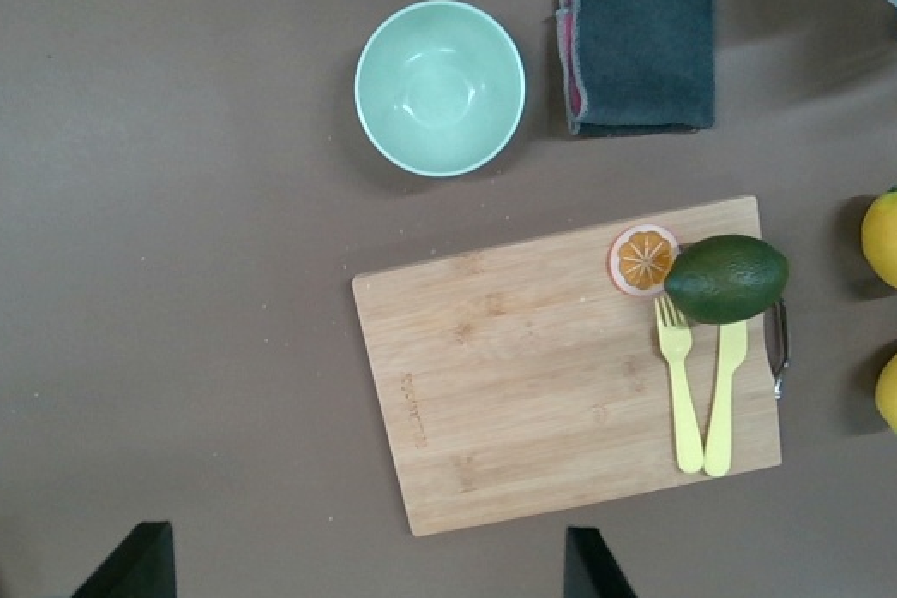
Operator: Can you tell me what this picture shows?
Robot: A wooden cutting board on a grey-brown surface holds a yellow fork and knife, a dark green fruit and a toy-like citrus slice, with a light green bowl, a folded dark cloth and parts of two yellow fruits around it.
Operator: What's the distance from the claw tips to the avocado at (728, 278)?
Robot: The gap between the jaw tips and the avocado at (728, 278) is about 15.7 inches.
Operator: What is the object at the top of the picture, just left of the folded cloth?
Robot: A light green bowl
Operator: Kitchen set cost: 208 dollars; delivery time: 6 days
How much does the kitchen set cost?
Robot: 208 dollars
